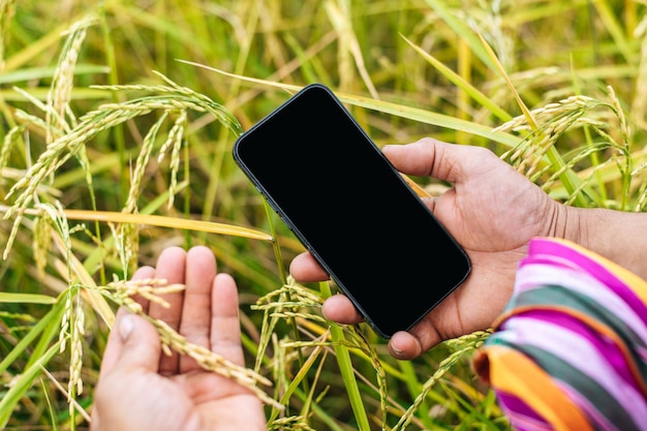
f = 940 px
**Tell me how far into the scene the blade of grass @ column 392, row 110 sits, measured from the camera.
A) 321 millimetres
B) 188 millimetres
C) 549 millimetres**
C) 549 millimetres

**Is the smartphone @ column 351, row 210 in excess of 200 millimetres from the lens?
A) No
B) Yes**
B) Yes

**What's the z-distance of the surface at column 532, row 285 from the camera?
A) 261 millimetres
B) 482 millimetres**
B) 482 millimetres

**Which is nearer to the camera, would you say: the surface at column 547, row 352 or the surface at column 398, row 308?
A) the surface at column 398, row 308
B) the surface at column 547, row 352**
B) the surface at column 547, row 352

**Give me the depth of the surface at column 363, row 195.
A) 555 millimetres
B) 336 millimetres**
A) 555 millimetres

